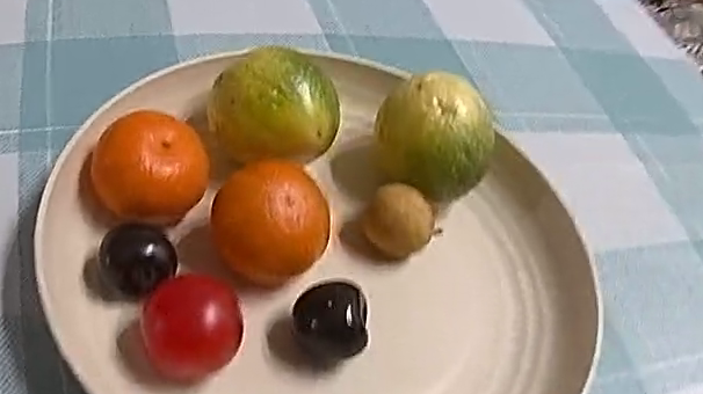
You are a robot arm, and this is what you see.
Query: A cursor meant for the red tomato at (190,326) was placed on the small brown fruit at (398,221) by mistake. Which direction, as seen in this photo, corrects it: left or right?
Result: left
Query: Counting pixel rows from the top of the image, which of the small brown fruit at (398,221) or the red tomato at (190,326) has the higher row index?
Result: the red tomato
Query: Which side border of the image, left or right, has more space between it and the red tomato at (190,326)?
Result: right
